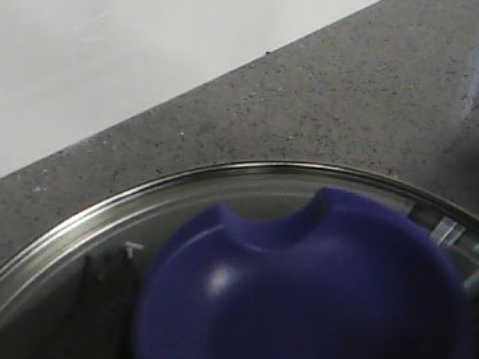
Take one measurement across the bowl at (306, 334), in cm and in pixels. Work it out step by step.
True span ≈ 5.9 cm
Edges: (133, 324), (470, 324)
Apparent span = 470 − 133 = 337 px
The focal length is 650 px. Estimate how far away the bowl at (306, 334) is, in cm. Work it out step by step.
Depth = focal length × true span / apparent span = 650 × 5.9 / 337 = 11.4 cm
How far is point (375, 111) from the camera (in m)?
0.465
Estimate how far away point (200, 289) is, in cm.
12.4
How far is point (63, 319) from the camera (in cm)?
8.6
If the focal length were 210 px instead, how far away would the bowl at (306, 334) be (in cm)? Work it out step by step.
Depth = focal length × true span / apparent span = 210 × 5.9 / 337 = 3.7 cm
